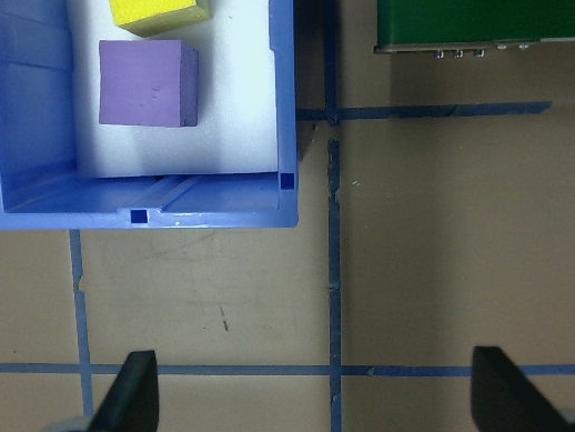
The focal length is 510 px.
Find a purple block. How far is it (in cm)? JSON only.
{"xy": [150, 76], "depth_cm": 35.7}
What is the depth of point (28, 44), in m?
0.358
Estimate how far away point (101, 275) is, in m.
0.481
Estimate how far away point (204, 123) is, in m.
0.417
